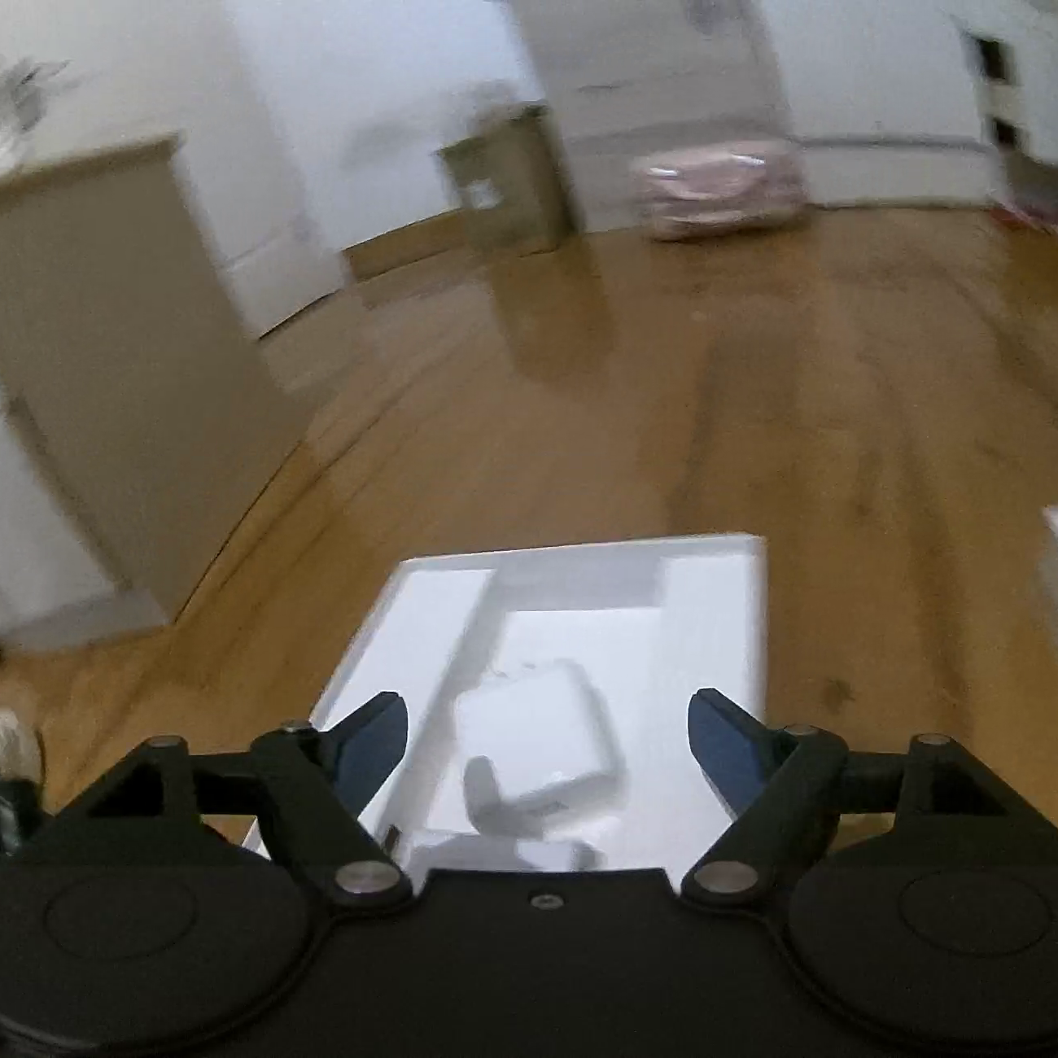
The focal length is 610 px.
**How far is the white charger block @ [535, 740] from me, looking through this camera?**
8.0 inches

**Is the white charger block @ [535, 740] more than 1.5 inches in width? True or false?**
true

